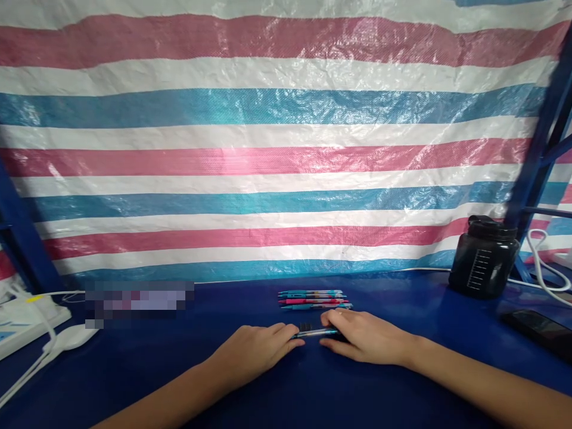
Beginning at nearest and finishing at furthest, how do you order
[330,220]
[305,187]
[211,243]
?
[305,187] < [330,220] < [211,243]

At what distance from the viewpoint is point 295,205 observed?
19.48 inches

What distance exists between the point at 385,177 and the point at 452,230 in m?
0.295

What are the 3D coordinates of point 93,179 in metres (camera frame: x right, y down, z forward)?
(-0.457, -0.112, 0.511)

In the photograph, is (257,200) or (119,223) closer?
(257,200)

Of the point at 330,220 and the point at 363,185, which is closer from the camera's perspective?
the point at 363,185

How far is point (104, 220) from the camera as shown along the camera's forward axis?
534mm

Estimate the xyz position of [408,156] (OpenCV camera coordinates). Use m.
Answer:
(0.301, -0.190, 0.435)

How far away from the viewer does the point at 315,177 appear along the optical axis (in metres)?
0.448

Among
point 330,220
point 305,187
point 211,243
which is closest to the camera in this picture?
point 305,187

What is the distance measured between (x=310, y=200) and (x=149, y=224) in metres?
0.433

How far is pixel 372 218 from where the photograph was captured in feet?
1.651

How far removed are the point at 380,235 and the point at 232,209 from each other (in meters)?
0.398

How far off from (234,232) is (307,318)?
1.068 feet

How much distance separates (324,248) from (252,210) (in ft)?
0.796

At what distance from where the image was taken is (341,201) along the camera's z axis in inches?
19.05

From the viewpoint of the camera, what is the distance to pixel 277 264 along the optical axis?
56.5 centimetres

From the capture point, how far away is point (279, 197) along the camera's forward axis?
0.483 m

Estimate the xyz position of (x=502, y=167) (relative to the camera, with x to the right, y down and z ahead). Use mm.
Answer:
(549, -160, 423)

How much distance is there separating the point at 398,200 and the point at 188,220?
55.9 cm

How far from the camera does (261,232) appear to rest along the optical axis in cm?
54.2

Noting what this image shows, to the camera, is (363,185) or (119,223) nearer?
(363,185)

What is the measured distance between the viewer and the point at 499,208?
0.458 meters
